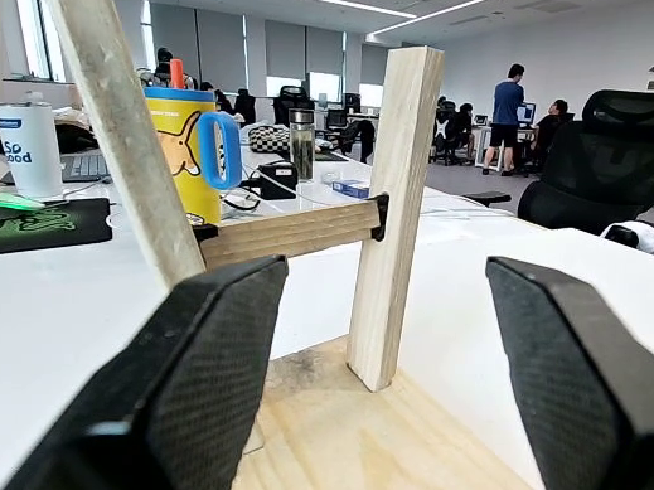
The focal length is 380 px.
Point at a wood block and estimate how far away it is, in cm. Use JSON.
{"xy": [415, 71], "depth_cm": 22.9}
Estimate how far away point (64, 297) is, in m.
0.383
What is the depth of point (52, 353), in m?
0.300
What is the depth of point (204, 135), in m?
0.498
